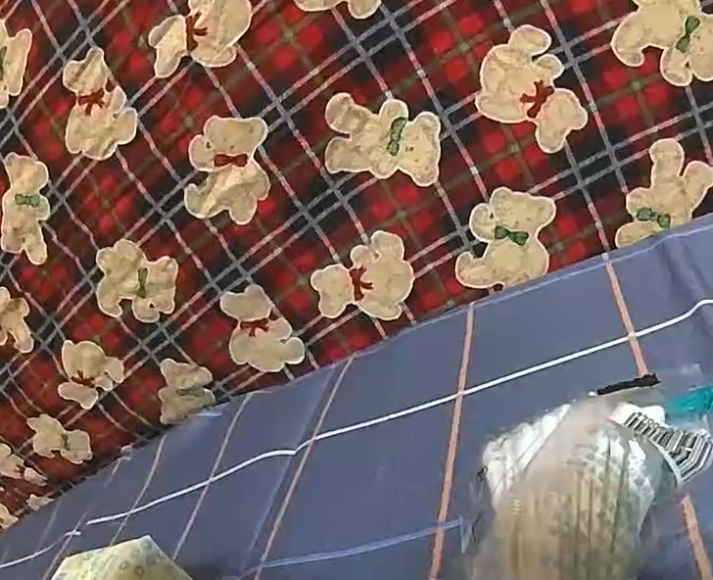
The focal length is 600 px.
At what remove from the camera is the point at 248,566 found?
10.15 inches

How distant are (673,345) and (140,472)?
39.6 cm

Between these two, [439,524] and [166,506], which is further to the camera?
[166,506]

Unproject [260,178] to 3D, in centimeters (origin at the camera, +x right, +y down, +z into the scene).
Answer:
(-6.3, -7.2, 37.8)

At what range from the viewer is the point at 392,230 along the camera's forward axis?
1.269 feet

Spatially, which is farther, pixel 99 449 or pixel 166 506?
pixel 99 449

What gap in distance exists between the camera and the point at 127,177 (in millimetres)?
385

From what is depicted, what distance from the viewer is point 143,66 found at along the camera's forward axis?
354 millimetres

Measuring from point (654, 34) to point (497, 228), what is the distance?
0.514 feet

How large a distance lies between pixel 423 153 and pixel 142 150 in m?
0.182

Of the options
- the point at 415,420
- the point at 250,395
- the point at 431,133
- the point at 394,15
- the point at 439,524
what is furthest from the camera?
the point at 250,395

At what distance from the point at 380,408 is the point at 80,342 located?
269 mm

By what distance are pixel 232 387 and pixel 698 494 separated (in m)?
0.367

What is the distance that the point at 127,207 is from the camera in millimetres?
395

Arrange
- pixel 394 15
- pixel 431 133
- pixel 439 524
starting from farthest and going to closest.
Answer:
1. pixel 431 133
2. pixel 394 15
3. pixel 439 524

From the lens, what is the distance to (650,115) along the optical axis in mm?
319

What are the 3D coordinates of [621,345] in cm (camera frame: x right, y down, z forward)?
(12.0, 2.3, 25.6)

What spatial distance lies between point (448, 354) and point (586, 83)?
179 mm

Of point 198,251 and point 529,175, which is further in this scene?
point 198,251

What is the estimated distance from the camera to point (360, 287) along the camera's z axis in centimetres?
40.7

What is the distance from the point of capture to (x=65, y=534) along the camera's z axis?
1.462ft

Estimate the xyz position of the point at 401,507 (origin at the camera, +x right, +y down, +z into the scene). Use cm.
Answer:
(1.7, 8.9, 23.6)

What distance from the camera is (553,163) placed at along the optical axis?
0.347 meters
